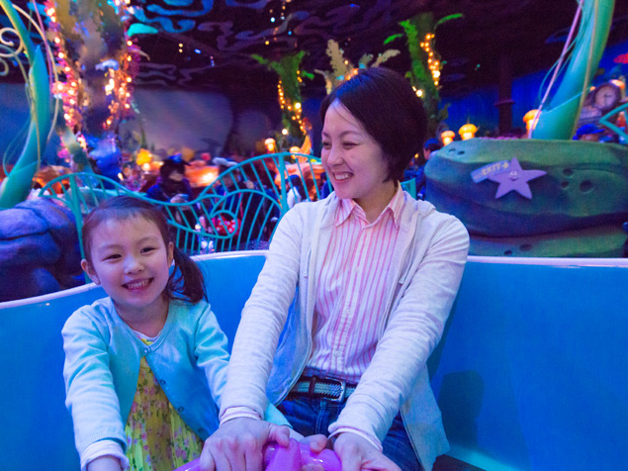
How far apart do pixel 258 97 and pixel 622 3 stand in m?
6.20

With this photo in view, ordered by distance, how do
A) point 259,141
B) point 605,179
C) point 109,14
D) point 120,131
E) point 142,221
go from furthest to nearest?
1. point 259,141
2. point 120,131
3. point 109,14
4. point 605,179
5. point 142,221

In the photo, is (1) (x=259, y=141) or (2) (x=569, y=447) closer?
(2) (x=569, y=447)

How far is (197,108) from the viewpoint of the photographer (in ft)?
29.4

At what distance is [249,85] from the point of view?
924cm

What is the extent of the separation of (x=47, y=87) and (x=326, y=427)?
3676 millimetres

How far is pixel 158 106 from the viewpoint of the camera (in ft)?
28.0

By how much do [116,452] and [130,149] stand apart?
7.03 m

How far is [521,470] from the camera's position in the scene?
2.93 ft

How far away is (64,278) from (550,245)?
2.94m

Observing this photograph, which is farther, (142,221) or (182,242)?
(182,242)

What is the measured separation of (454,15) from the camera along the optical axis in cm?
681

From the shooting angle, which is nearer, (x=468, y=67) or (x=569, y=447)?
(x=569, y=447)

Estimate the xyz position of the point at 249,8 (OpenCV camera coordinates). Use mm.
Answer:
(-978, -3396, 6354)

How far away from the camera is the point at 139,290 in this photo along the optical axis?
2.36 ft

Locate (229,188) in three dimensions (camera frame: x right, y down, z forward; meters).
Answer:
(-1.17, -0.65, 5.82)

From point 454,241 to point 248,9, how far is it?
21.9ft

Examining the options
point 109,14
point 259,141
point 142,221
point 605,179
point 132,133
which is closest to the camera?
point 142,221

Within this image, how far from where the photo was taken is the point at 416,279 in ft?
2.43

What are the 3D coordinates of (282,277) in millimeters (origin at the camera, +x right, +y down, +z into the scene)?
(-61, 78, 792)

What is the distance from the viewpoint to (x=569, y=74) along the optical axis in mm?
2218

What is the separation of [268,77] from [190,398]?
30.0 feet

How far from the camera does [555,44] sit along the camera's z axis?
795 centimetres
